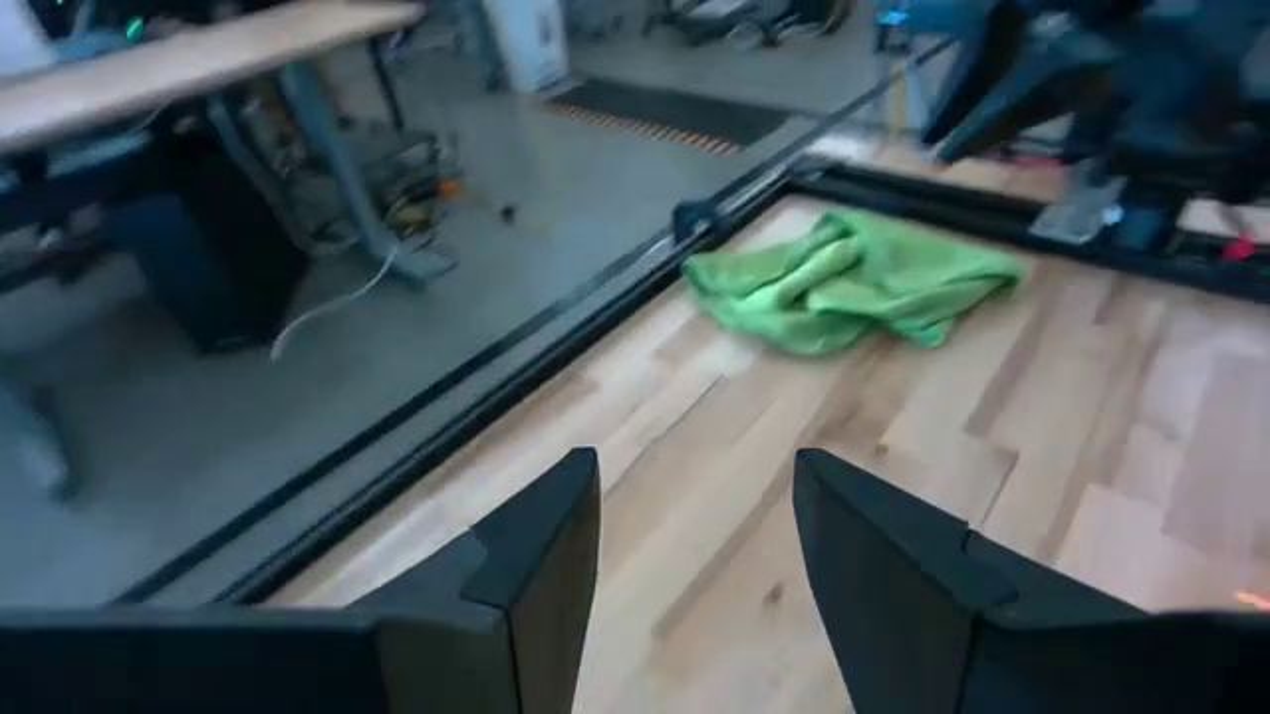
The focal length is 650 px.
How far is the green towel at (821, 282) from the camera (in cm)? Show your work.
True span ~ 30.6 cm
Endpoints: (695, 292), (1021, 268)
Apparent span = sqrt((1021 - 695)**2 + (292 - 268)**2) = 327 px
Depth = focal length * true span / apparent span = 650 * 30.6 / 327 = 60.8 cm
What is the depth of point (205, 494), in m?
1.731
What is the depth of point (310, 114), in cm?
219.8
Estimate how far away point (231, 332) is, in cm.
220.6
